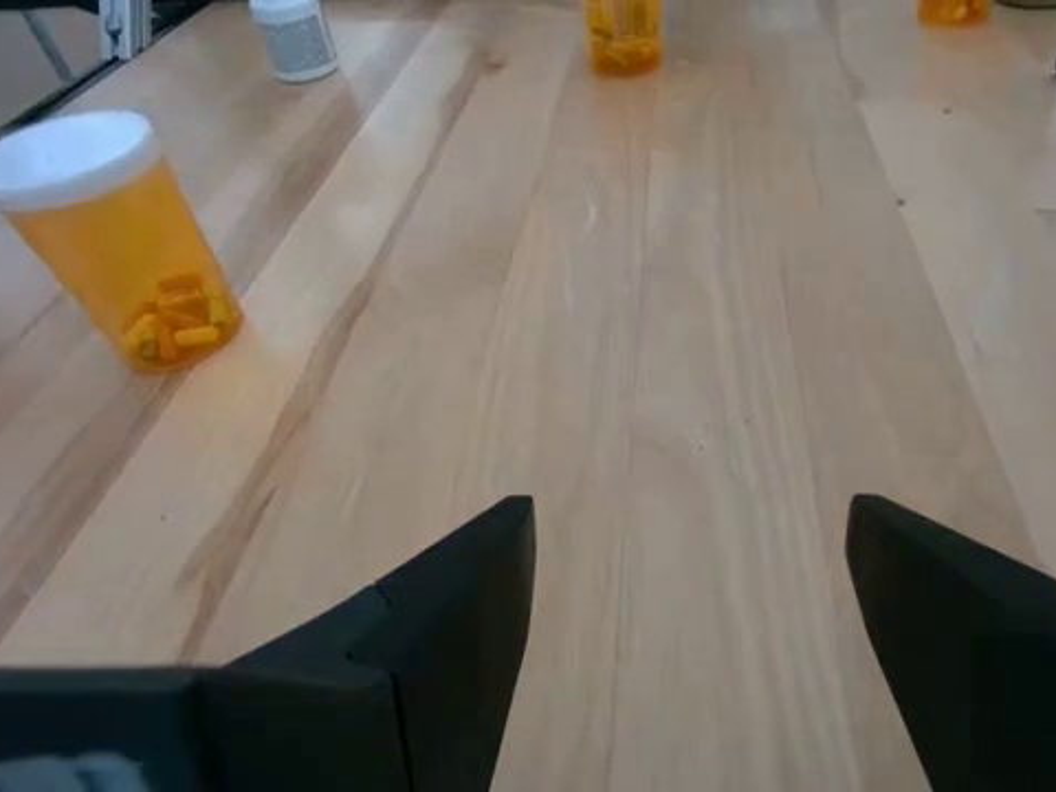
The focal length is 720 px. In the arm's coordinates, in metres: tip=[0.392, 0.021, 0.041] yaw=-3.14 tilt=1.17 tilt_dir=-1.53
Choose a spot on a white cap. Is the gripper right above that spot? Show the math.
White cap: pixel (69, 157)
Where the gripper would land: (695, 680)
Offset right in the image ≈ -0.155 m
Offset up in the image ≈ 0.109 m
Image right, in the arm's axes = (cos(yaw), sin(yaw)) = (cos(-3.14), sin(-3.14)) = (-1.000, -0.002)
Image up, in the arm's axes = (-sin(yaw), cos(yaw)) = (0.002, -1.000)
Move = offset right · image right + offset up · image up = -0.155 · (-1.000, -0.002) + 0.109 · (0.002, -1.000) = (0.155, -0.109) m
New position = tip + move = (0.392, 0.021) + (0.155, -0.109) = (0.547, -0.088) m
Distance to move = √(0.155² + (-0.109)²) = 0.189 m
Lined up (within 0.02 m)? 0.189 ≥ 0.02, so no
